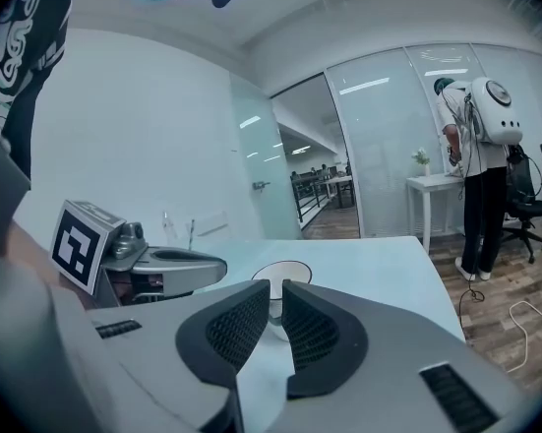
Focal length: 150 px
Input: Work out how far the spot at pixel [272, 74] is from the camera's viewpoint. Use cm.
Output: ~163.9 centimeters.
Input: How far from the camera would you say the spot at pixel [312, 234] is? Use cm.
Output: ~245.4 centimeters.
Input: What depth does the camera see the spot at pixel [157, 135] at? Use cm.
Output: ~78.0 centimeters.
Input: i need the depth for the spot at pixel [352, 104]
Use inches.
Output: ~51.3 inches.
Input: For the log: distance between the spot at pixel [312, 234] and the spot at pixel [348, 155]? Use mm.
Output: ~1393 millimeters.
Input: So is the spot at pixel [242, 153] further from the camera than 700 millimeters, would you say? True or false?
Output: True.
